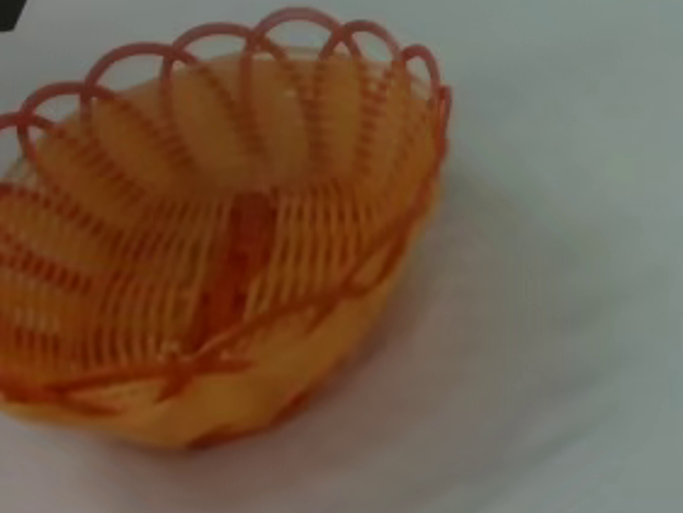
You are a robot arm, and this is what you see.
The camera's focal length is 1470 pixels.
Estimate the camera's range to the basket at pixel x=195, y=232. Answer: About 43.8 centimeters from the camera.
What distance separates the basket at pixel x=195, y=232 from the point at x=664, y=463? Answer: Roughly 16.3 centimeters in a straight line.
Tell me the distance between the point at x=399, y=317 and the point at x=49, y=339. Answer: They're about 9.3 centimeters apart.
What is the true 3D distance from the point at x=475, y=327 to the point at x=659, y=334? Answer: roughly 5.0 centimeters
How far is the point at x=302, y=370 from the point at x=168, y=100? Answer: Looks like 13.2 centimeters.
